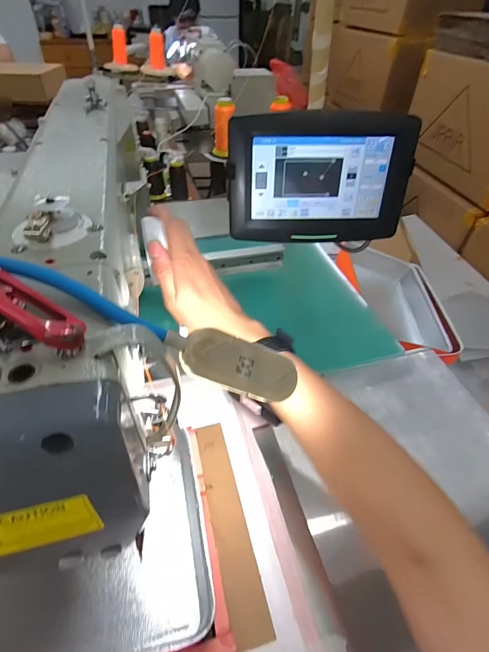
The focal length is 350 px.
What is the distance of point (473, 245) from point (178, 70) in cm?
177.6

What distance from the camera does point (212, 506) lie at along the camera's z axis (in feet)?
1.171

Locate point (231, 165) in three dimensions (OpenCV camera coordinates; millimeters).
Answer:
(-14, -179, 391)

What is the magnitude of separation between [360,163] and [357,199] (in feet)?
0.127

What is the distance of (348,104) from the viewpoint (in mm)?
2072

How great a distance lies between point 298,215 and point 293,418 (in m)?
0.250

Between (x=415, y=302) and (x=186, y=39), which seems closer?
(x=415, y=302)

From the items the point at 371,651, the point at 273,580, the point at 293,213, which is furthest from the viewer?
the point at 293,213

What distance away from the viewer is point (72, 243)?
0.240 meters

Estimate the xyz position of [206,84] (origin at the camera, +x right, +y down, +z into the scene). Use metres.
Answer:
(-0.155, -0.985, 1.425)

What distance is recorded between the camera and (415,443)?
41.5 centimetres

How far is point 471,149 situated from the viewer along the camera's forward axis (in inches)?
46.30

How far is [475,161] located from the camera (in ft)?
3.824

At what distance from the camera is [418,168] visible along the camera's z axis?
133.9cm

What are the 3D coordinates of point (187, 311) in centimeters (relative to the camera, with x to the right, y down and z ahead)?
(-5.5, -1.4, 33.7)

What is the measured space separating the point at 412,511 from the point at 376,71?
211.2 centimetres

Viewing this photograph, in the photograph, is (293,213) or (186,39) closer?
(293,213)

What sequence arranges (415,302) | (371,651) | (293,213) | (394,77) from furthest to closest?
(394,77) > (415,302) > (293,213) > (371,651)

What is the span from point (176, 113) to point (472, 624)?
69.76 inches

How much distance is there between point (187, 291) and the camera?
13.23 inches

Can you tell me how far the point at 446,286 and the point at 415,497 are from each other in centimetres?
102.8

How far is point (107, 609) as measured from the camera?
0.286m
